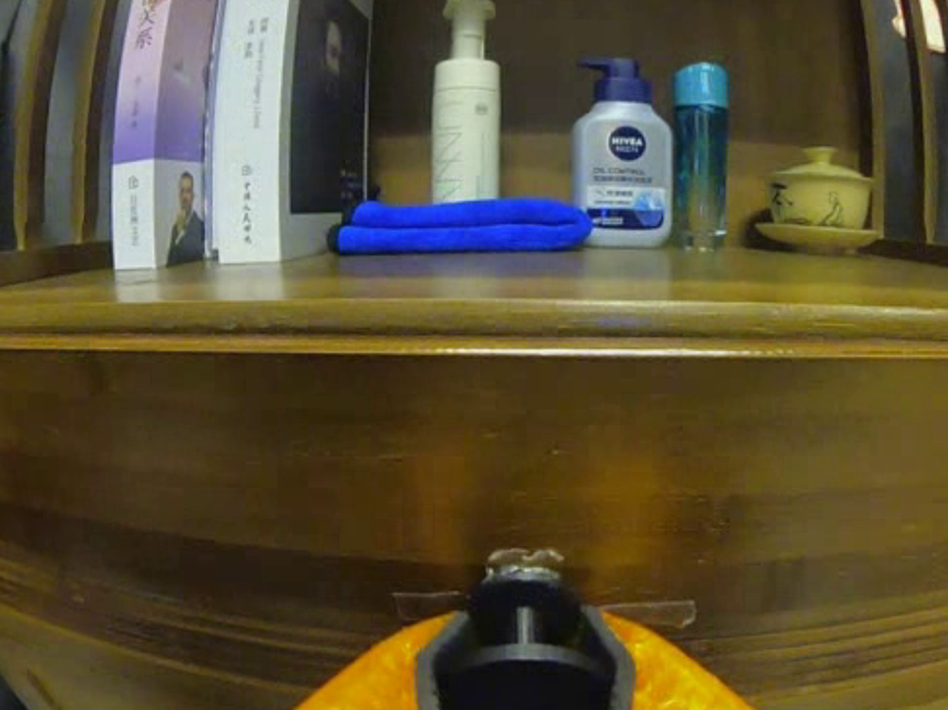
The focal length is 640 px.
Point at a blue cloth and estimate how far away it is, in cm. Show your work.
Location: (513, 223)
Endpoints: (336, 228), (589, 223)
Apparent span = √((589 − 336)² + (228 − 223)²) = 253 px
Real span ≈ 13.4 cm
Depth = focal length × real span ÷ apparent span = 640 × 13.4 ÷ 253 = 33.9 cm
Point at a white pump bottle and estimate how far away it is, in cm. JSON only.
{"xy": [461, 77], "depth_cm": 35.4}
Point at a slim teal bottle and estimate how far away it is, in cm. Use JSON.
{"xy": [695, 80], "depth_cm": 35.8}
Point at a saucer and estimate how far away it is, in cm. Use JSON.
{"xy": [816, 236], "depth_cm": 38.5}
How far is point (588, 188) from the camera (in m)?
0.37
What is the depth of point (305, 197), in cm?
31.0
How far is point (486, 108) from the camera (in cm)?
36.5
